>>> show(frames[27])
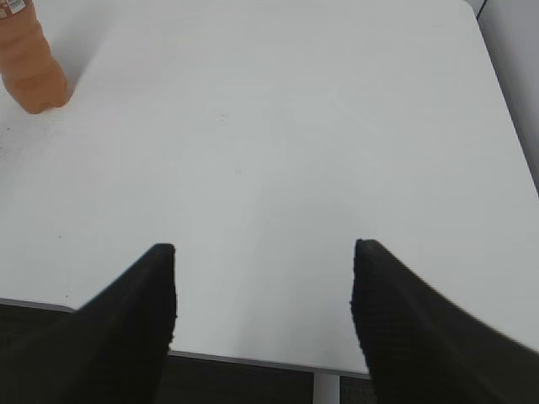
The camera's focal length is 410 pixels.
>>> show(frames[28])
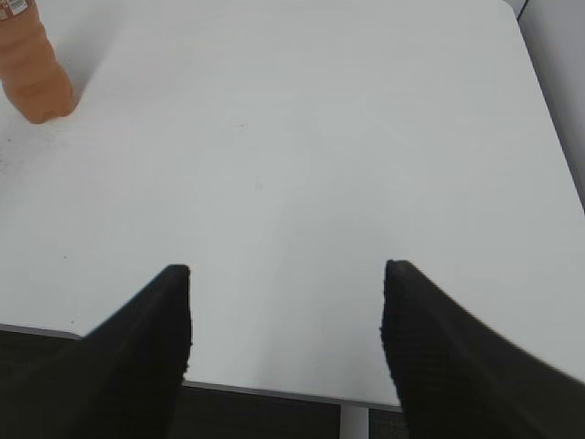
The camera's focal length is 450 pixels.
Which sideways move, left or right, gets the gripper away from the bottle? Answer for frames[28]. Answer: Right
